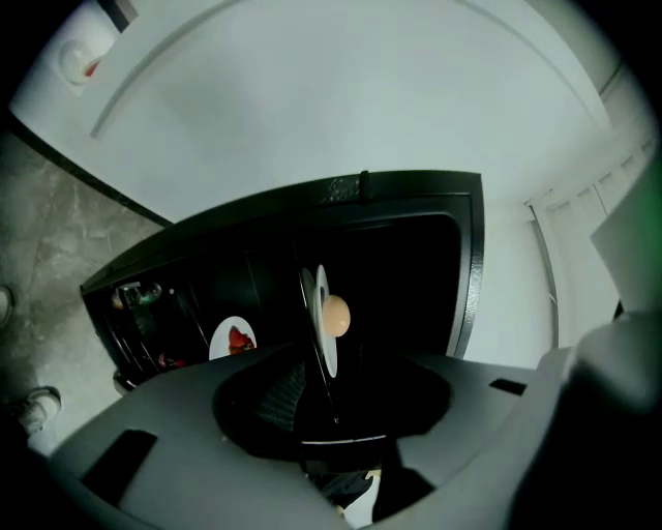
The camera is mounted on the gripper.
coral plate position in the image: Can't see any coral plate.
